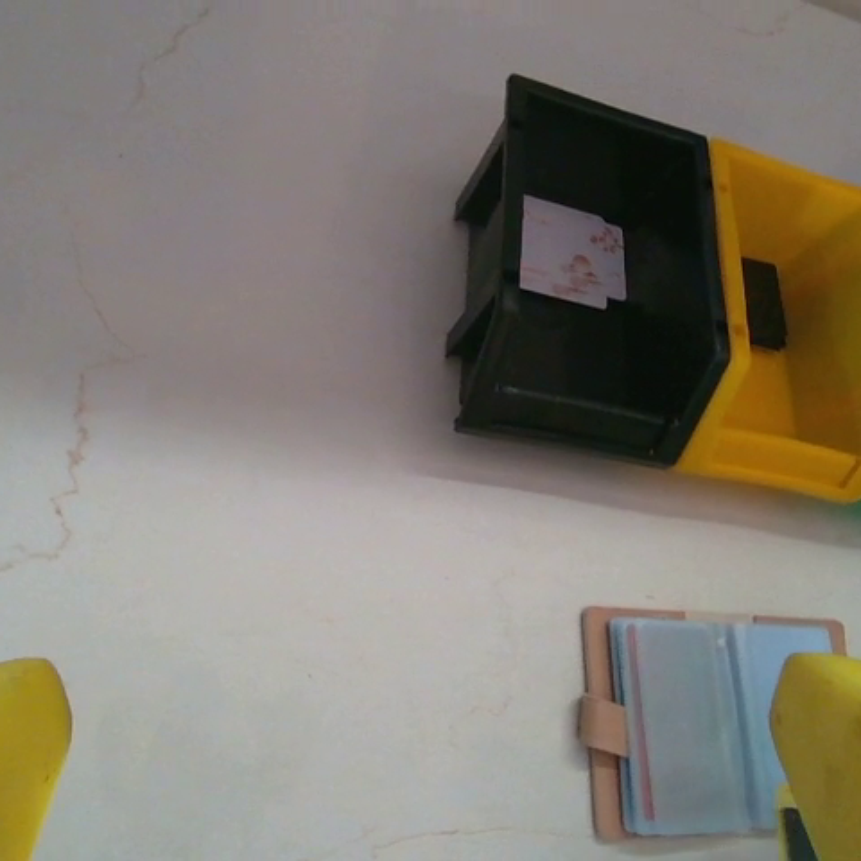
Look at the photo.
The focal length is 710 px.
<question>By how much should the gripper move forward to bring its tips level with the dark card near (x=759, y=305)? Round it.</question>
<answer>37 cm</answer>
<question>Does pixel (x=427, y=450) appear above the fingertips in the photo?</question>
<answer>yes</answer>
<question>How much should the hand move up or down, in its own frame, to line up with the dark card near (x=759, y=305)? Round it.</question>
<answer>5 cm down</answer>
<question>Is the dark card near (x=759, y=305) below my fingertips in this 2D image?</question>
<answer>no</answer>
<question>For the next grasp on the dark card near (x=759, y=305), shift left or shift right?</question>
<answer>right</answer>
